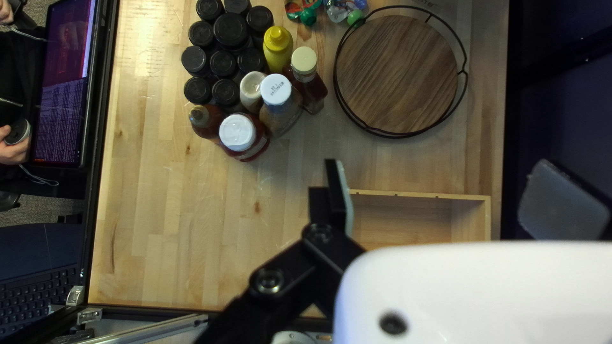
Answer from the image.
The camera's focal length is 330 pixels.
(1) with the white lid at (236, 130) as reference, is the yellow bottle up or down in the image
(A) up
(B) down
Solution: (A)
(2) Fingers open to 0.1 metres. Is the white lid too wide for them?
(A) Yes
(B) No
Solution: (B)
